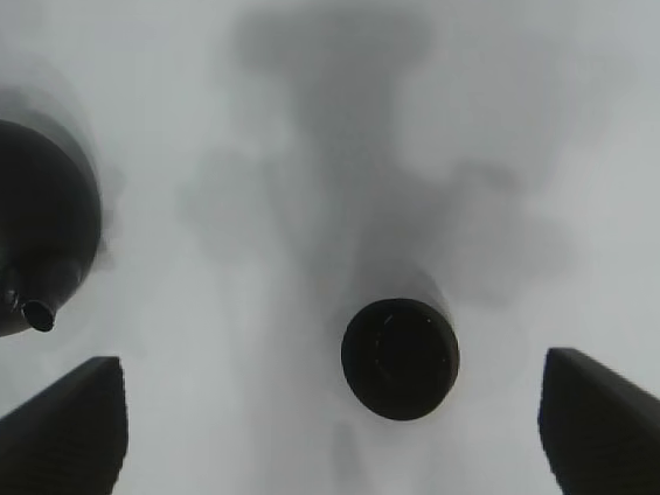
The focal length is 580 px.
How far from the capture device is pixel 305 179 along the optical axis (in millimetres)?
315

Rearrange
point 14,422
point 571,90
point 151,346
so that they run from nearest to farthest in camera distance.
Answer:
point 14,422 → point 571,90 → point 151,346

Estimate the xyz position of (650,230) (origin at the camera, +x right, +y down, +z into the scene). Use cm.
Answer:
(13.3, -0.7, 24.8)

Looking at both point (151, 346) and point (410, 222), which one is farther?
point (151, 346)

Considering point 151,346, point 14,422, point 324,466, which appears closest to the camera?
point 14,422

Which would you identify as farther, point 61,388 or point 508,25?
point 508,25

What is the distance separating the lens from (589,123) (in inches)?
10.21

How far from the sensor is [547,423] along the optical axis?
11.9 cm

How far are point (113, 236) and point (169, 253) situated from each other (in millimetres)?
44

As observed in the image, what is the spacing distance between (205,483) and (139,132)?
0.694ft

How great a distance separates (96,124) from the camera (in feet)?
1.23

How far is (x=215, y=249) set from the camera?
1.101 feet

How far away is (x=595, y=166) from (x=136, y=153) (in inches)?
10.17

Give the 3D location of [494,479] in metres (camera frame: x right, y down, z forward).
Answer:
(0.075, 0.105, 0.271)

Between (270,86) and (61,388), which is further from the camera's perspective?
(270,86)

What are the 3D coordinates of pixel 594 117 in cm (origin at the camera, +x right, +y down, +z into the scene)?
(11.5, -5.7, 25.8)

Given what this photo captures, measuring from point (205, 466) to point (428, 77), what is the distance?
243mm

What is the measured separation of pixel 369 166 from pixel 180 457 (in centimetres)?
19.8

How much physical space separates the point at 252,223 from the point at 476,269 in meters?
0.12

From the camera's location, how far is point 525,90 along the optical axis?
0.888 feet

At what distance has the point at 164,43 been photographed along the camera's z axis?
35.5cm

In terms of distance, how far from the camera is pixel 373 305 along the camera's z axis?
0.28 m

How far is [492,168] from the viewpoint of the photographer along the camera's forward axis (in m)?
0.28
